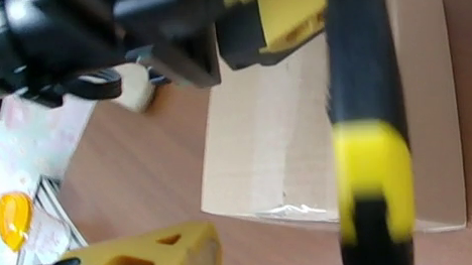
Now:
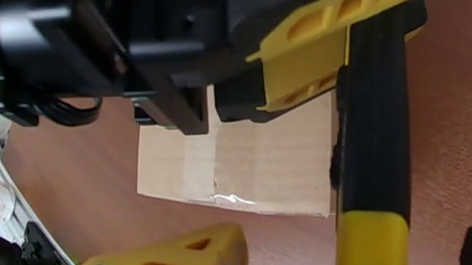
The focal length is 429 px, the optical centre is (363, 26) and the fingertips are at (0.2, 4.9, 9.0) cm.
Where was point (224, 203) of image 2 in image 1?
[293, 213]
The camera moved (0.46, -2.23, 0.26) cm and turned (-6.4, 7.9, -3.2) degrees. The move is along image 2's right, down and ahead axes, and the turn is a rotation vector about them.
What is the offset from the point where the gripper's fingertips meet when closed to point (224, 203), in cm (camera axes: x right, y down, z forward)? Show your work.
Same point in image 1: (293, 213)
Lens distortion: too large to triangulate
Depth ≈ 20.6 cm
Right of the camera ≈ -7.5 cm
Down from the camera ≈ 9.5 cm
Offset = (right, down, depth) - fingertips = (-7.5, 9.5, 20.6) - (0.2, 4.9, 9.0) = (-7.7, 4.6, 11.6) cm
Would the fingertips close on that exact spot? no
